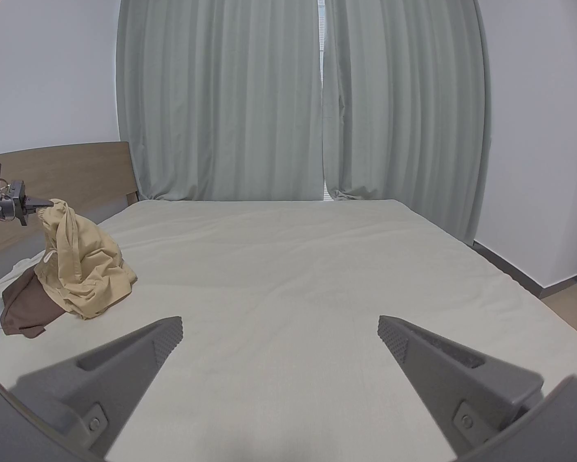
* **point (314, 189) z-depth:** 145 centimetres.
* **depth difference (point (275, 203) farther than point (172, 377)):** 107 centimetres.
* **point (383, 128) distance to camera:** 125 centimetres.
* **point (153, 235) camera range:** 87 centimetres.
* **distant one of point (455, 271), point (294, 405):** Point (455, 271).
